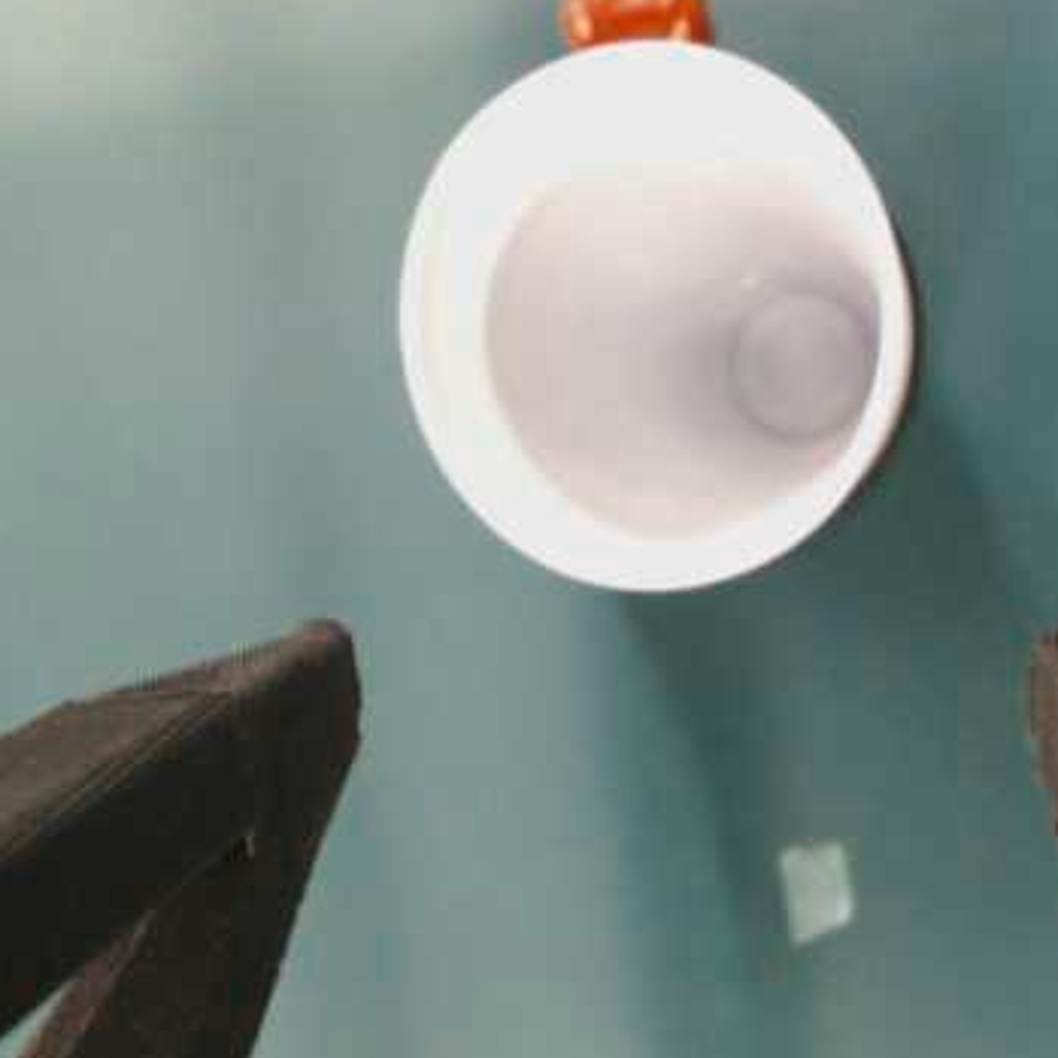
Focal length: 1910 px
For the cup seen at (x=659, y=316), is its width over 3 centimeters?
yes
